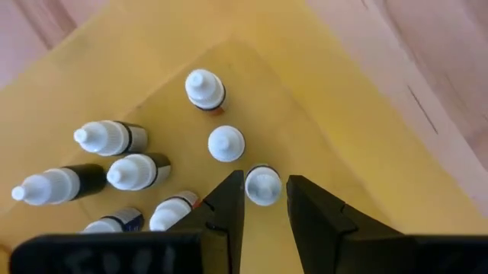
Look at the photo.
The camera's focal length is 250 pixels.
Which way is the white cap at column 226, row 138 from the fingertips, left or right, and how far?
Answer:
left: 0.7 in
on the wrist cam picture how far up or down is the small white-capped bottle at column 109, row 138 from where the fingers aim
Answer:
up: 0.7 in
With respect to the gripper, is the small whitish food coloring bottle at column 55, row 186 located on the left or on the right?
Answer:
left
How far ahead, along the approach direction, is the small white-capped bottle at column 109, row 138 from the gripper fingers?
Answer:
0.4 in
